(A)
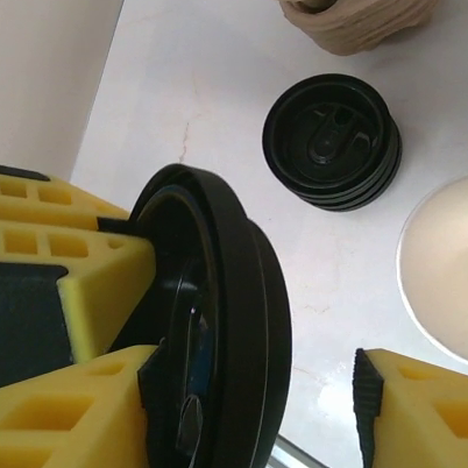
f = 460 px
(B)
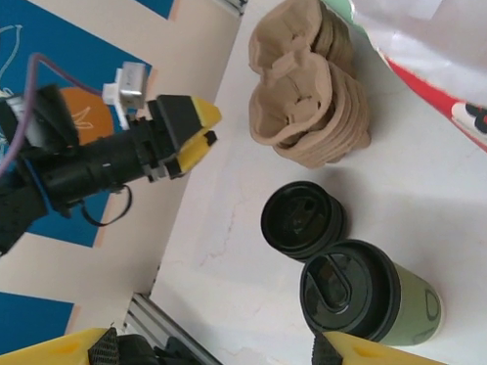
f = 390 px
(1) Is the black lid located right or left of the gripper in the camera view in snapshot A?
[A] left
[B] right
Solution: B
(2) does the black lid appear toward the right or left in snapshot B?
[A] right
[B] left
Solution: A
